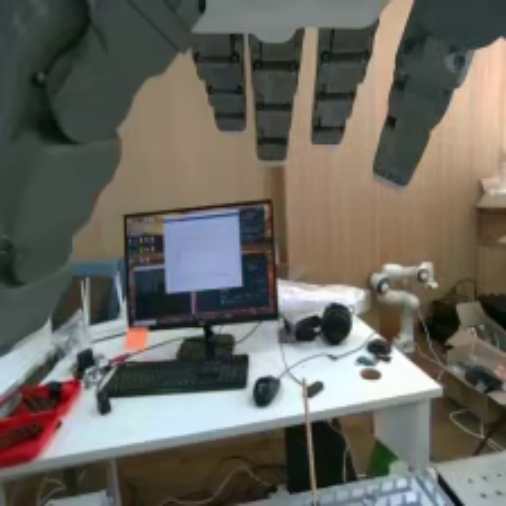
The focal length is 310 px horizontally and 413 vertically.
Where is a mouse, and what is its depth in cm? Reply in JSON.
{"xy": [265, 391], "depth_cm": 81.1}
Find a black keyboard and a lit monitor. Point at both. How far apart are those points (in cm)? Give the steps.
Black keyboard: pixel (175, 378), depth ≈ 93.9 cm
Lit monitor: pixel (147, 299), depth ≈ 109.5 cm
Offset in the image plane ≈ 21.3 cm
Depth offset = 109.5 - 93.9 = 15.6 cm
Total distance = √(offset in the image plane² + depth offset²) = √(21.3² + 15.6²) = 26.4 cm
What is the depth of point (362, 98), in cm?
264.9
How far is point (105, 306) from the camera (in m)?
2.340
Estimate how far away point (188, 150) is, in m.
2.577
